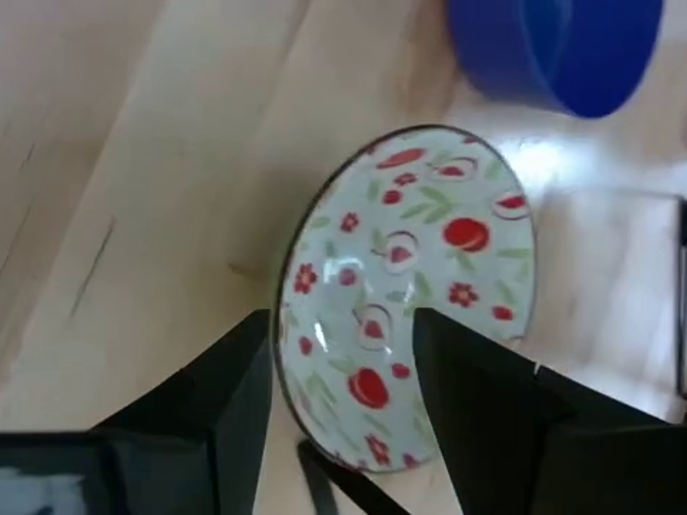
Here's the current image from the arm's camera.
Distance to the surface at (623, 362) exceeds distance to the surface at (254, 139) by how much?
[1] 450 mm
[2] 222 mm
Answer: 2
between the surface at (80, 185) and the surface at (205, 182) which is further from camera
[1] the surface at (80, 185)
[2] the surface at (205, 182)
Answer: 2
Depth estimate for the surface at (69, 391), please.
[1] 235 mm
[2] 90 mm
[3] 146 mm
[4] 56 mm
Answer: 3
Need depth of the surface at (219, 477) from the camera.
[1] 121 mm
[2] 61 mm
Answer: 2
What's the depth of the surface at (603, 273) in this frame?
[1] 504 mm
[2] 1068 mm
[3] 733 mm
[4] 346 mm
Answer: 4
